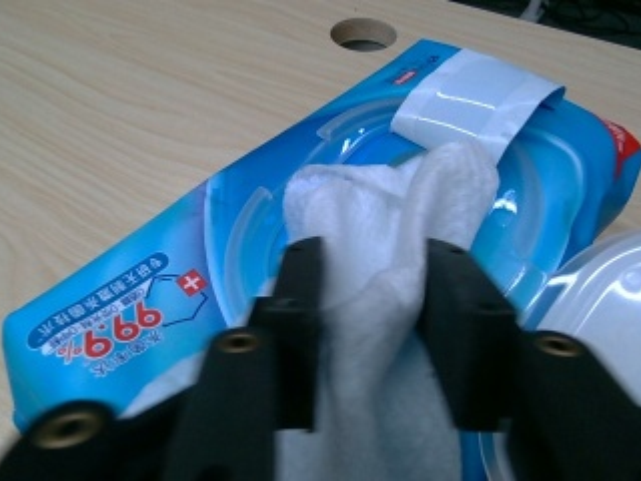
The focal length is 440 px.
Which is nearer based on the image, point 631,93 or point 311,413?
point 311,413

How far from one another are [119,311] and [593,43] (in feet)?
1.167

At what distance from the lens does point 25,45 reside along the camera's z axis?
323mm

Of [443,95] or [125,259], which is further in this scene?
[443,95]

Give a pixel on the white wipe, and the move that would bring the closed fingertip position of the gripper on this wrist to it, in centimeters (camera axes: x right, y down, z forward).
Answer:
(375, 219), offset (0.3, -1.2, 0.0)

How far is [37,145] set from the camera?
0.253 m

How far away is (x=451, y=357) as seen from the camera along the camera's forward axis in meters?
0.074

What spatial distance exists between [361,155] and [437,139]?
0.026 metres

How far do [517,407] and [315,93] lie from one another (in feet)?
0.813

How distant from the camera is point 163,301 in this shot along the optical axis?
0.120 meters

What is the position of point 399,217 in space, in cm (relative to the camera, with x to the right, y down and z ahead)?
(2.1, -0.6, 11.4)

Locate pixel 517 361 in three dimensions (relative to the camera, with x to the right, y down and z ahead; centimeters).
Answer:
(3.0, 1.8, 6.5)

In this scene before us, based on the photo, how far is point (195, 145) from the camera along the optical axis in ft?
0.821

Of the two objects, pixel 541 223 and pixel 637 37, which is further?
pixel 637 37

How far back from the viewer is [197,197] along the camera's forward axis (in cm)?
14.0

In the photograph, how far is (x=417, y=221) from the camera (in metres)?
0.108

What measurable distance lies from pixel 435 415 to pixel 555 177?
0.309ft

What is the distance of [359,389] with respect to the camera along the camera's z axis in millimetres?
84
